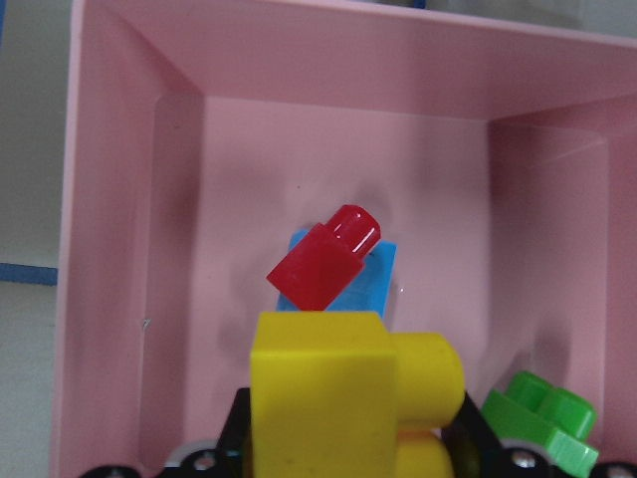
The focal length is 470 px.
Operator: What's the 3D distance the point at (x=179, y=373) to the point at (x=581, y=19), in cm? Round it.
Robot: approx. 33cm
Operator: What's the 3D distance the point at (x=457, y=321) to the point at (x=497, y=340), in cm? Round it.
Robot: approx. 3cm
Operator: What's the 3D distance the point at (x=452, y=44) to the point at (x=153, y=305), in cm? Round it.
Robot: approx. 20cm
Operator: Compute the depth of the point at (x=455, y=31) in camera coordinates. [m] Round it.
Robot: approx. 0.18m
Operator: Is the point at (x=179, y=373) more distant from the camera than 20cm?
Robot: yes
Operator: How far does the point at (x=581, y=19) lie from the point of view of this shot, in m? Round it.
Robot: approx. 0.29m
